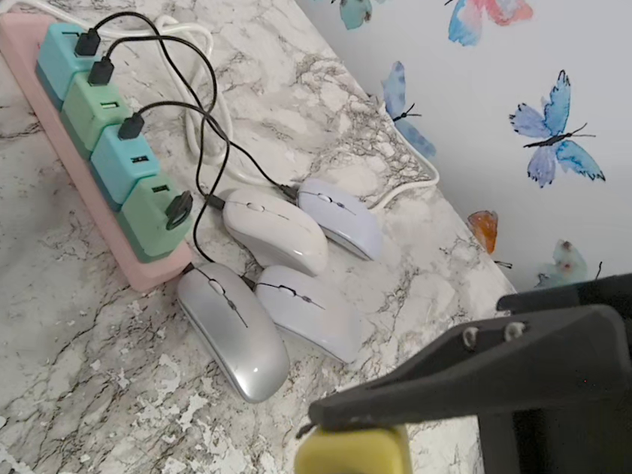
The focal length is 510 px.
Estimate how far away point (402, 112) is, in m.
0.784
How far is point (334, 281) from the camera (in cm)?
50.3
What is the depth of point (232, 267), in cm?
44.1
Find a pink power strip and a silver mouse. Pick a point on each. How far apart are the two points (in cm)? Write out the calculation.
Pink power strip: pixel (19, 26), depth ≈ 39.4 cm
Silver mouse: pixel (225, 311), depth ≈ 38.6 cm
Difference across the image ≈ 26.3 cm
Depth difference = 39.4 − 38.6 = 0.8 cm
Straight-line distance = √(difference across the image² + depth difference²) = √(26.3² + 0.8²) = 26.3 cm
